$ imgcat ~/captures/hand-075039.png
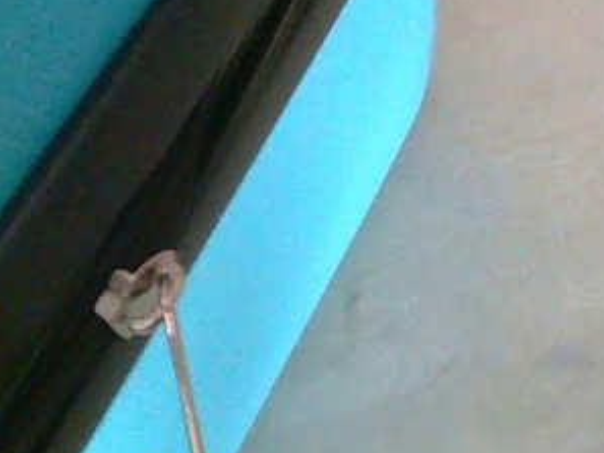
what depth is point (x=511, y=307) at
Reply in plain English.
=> The camera sees point (x=511, y=307) at a depth of 19.6 centimetres.
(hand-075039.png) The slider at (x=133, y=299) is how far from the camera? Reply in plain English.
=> The range from the camera to the slider at (x=133, y=299) is 9.2 centimetres.
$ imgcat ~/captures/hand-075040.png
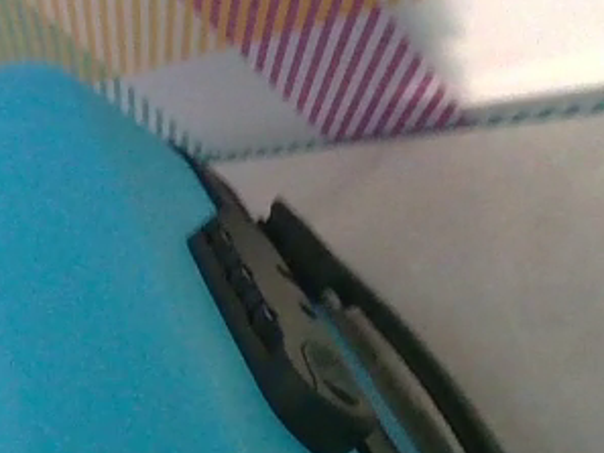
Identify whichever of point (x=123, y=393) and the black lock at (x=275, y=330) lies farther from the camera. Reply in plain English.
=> Between point (x=123, y=393) and the black lock at (x=275, y=330), the greater distance from the camera belongs to the black lock at (x=275, y=330).
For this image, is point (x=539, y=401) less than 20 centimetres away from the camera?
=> No.
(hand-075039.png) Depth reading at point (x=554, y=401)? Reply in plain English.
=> The distance between the lens and point (x=554, y=401) is 18.5 centimetres.
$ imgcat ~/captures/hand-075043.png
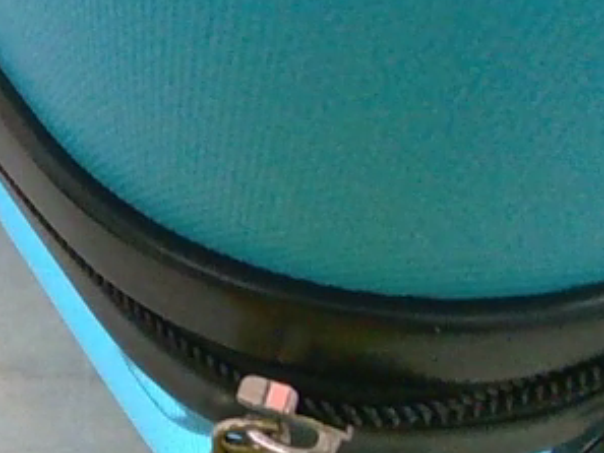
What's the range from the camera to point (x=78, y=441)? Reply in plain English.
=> From the viewpoint of this photo, point (x=78, y=441) is 18.7 centimetres away.
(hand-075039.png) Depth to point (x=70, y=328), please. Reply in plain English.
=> Point (x=70, y=328) sits 8.8 centimetres from the camera.
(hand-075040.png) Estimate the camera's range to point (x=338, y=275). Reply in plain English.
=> The camera sees point (x=338, y=275) at a depth of 30.6 centimetres.
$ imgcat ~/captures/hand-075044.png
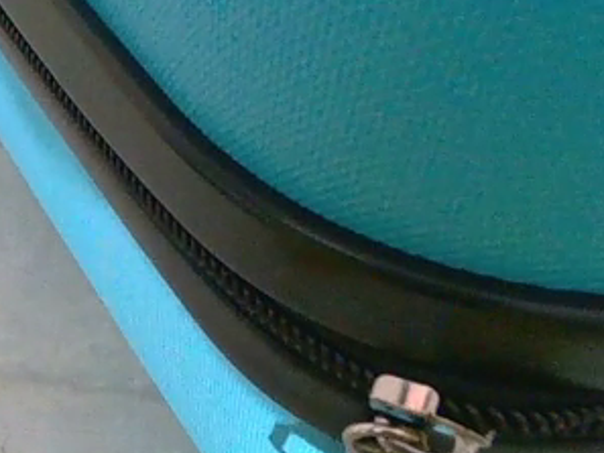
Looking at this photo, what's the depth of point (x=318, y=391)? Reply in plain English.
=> The photo places point (x=318, y=391) at a depth of 8.3 centimetres.
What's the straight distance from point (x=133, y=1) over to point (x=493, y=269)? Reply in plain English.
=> The actual distance between point (x=133, y=1) and point (x=493, y=269) is close to 4.6 centimetres.
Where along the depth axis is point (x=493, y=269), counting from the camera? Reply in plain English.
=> From the viewpoint of this photo, point (x=493, y=269) is 7.1 centimetres away.
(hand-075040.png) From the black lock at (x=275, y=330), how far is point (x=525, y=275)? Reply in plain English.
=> The estimated distance from point (x=525, y=275) to the black lock at (x=275, y=330) is 18.4 centimetres.
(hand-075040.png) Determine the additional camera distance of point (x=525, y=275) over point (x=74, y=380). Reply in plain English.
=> Point (x=525, y=275) is more remote from the camera than point (x=74, y=380) by 17.9 centimetres.
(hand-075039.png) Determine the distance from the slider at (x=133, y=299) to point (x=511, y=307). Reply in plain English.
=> The direct distance between the slider at (x=133, y=299) and point (x=511, y=307) works out to 12.6 centimetres.
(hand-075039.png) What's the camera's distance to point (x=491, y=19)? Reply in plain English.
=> The estimated depth of point (x=491, y=19) from the camera is 23.4 centimetres.
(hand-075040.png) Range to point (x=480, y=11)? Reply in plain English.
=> By my estimate, point (x=480, y=11) is 33.6 centimetres from the camera.
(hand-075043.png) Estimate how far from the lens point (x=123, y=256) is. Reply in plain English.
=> By my estimate, point (x=123, y=256) is 7.9 centimetres from the camera.
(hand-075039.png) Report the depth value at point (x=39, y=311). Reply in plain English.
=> The scene depth at point (x=39, y=311) is 8.4 centimetres.
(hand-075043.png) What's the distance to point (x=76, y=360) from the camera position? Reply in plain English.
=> The estimated depth of point (x=76, y=360) from the camera is 20.1 centimetres.
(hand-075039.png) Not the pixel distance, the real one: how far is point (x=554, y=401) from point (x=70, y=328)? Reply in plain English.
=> As the crow flies, point (x=554, y=401) to point (x=70, y=328) is 13.0 centimetres.
